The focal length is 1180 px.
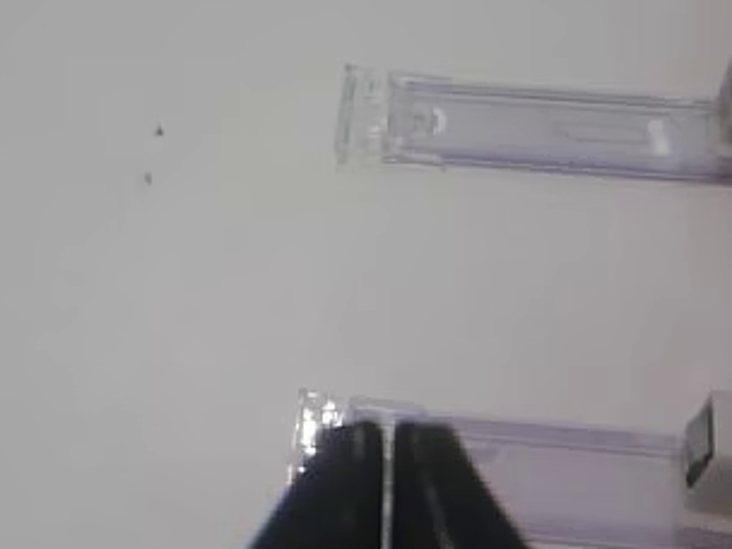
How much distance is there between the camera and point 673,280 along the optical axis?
368 millimetres

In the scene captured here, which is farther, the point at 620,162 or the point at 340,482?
the point at 620,162

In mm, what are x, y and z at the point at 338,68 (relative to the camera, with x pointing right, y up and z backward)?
(-10, 75, -428)

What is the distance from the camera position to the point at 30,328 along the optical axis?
0.38 meters

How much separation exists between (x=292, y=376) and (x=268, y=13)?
0.16 meters

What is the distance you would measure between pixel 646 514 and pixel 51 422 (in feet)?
0.57

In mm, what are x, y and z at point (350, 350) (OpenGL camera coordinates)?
(-5, -23, -364)

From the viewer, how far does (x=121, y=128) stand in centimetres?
41.8

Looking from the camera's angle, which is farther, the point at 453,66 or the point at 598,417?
the point at 453,66

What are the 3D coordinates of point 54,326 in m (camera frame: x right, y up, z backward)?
(-0.098, -0.016, -0.376)

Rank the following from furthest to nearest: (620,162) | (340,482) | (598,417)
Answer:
(620,162)
(598,417)
(340,482)

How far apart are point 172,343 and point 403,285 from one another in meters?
0.07

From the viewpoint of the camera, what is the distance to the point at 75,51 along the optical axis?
440 mm

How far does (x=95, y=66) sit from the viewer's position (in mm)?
435

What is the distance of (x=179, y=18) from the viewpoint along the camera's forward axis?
0.45 metres

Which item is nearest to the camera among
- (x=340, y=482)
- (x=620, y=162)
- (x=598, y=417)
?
(x=340, y=482)

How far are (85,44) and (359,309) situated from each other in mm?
159

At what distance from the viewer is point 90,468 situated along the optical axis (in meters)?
0.35

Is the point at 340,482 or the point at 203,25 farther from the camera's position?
the point at 203,25

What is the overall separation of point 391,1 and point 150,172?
0.12 metres

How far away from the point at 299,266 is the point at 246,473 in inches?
2.83

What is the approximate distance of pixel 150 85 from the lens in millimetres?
428

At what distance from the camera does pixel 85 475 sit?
0.35 m
